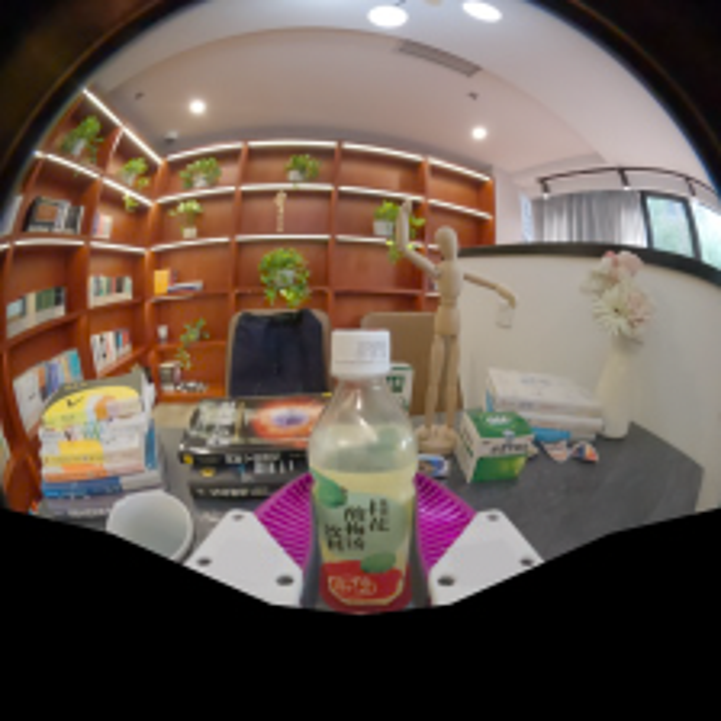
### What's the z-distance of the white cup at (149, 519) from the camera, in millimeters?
Roughly 139 millimeters from the viewpoint.

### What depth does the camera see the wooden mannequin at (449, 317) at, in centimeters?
The depth is 35.0 centimeters.

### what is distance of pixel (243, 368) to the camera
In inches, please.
The camera is 35.1 inches from pixel (243, 368).

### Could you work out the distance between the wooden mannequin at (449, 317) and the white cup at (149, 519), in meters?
It comes to 0.393 meters.

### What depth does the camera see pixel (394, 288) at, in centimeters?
Looks like 253.1 centimeters.

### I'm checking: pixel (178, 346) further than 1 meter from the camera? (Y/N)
Y.

